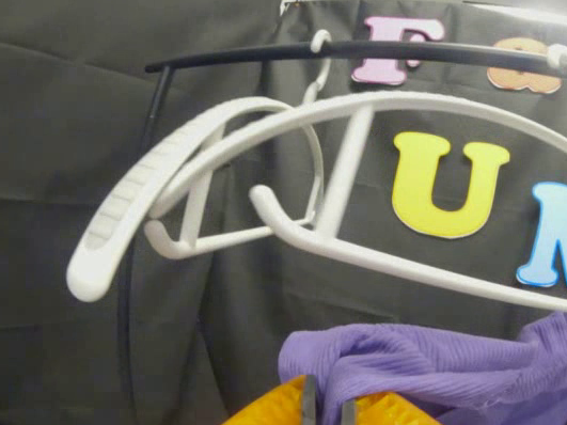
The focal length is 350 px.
Query: Please determine how far apart the black rail at (x=488, y=60) and the spot at (x=276, y=304) are.
a) 25 inches
b) 50 inches
c) 18 inches
d) 35 inches
Result: d
Query: Work out how far the spot at (x=276, y=304) is from the camera's viewpoint.
a) 22 inches
b) 38 inches
Result: b
Query: Looking at this photo, is the black rail at (x=488, y=60) or the spot at (x=285, y=186) farther from where the picture was taken?
a) the black rail at (x=488, y=60)
b) the spot at (x=285, y=186)
Result: b
Query: Can you tell if the spot at (x=264, y=408) is more than 7.7 inches away from the camera?
a) No
b) Yes
Result: a
Query: For my depth test, please say which of the spot at (x=224, y=292) and the spot at (x=97, y=312) is the farther object.
a) the spot at (x=97, y=312)
b) the spot at (x=224, y=292)
Result: b
Query: Any idea how far the spot at (x=97, y=312) is from the spot at (x=65, y=27)?
a) 34 inches
b) 68 inches
Result: a
Query: is the spot at (x=261, y=25) further away than 30 inches from cam
a) Yes
b) No
Result: a
